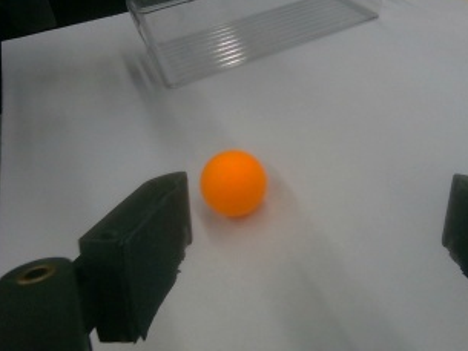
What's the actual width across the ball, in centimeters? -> About 4 cm
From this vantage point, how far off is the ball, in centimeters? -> About 19 cm
